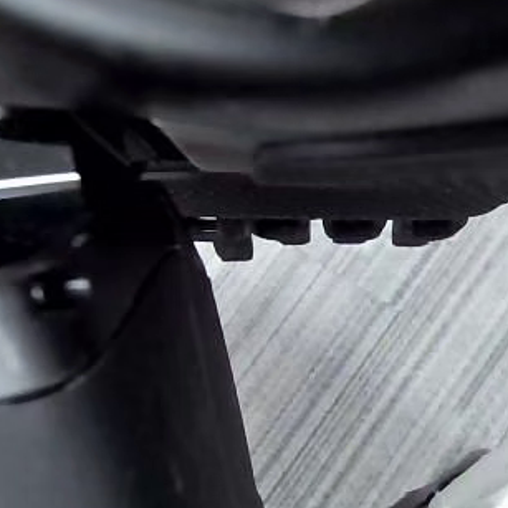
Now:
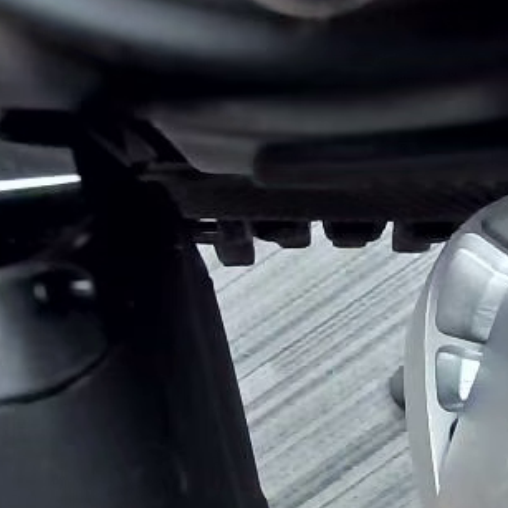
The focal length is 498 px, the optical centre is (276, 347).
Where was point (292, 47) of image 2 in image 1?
on the gripper
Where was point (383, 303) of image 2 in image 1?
[365, 419]
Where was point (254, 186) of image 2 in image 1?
on the gripper
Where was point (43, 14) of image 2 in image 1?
on the gripper
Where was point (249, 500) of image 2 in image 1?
on the gripper
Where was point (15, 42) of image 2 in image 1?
on the gripper
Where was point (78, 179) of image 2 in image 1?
on the gripper
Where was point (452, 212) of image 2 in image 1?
on the gripper
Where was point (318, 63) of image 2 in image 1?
on the gripper
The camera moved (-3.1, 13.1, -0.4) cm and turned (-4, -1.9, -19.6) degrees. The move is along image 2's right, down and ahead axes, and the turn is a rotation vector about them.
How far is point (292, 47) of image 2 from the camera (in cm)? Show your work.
Same point in image 1: it moves with the camera, so can't triangulate
Depth by eye ≈ 4.6 cm
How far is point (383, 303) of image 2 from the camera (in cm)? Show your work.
Same point in image 1: (365, 419)
Lens distortion: small
With the camera's turn undone = (365, 419) rotated by (4, 1.9, 19.6) degrees = (357, 413)
Parallax in y = 413 − 303 = 110 px
Pixels from centre = 413 − 347 = 66 px
Depth = (focal length × move down − pixels from centre × move ahead) ÷ parallax = (498 × 13.1 − 66 × (-0.4)) ÷ 110 = (6523.8 − (-26.4)) ÷ 110 = 6550.2 ÷ 110 = 59.5 cm
